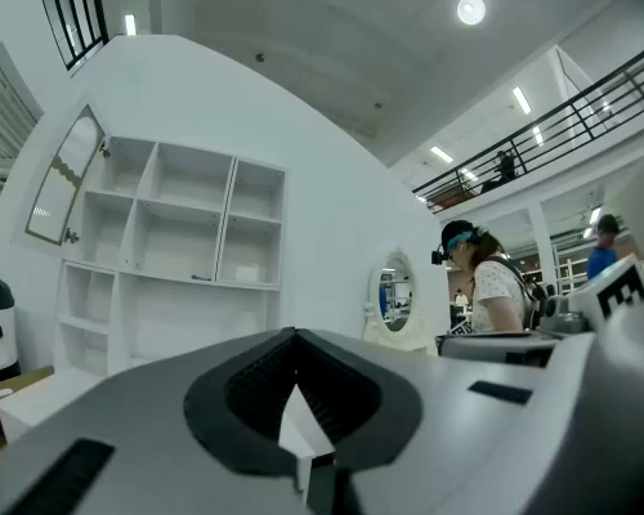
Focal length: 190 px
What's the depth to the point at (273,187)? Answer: Around 1.17 m
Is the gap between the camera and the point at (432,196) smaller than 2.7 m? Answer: Nope
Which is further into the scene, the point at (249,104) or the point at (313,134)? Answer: The point at (313,134)
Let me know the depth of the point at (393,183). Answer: Around 1.91 m
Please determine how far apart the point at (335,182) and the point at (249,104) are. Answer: Around 0.97 m
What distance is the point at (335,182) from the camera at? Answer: Around 1.49 m
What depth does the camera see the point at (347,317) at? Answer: Around 1.34 m
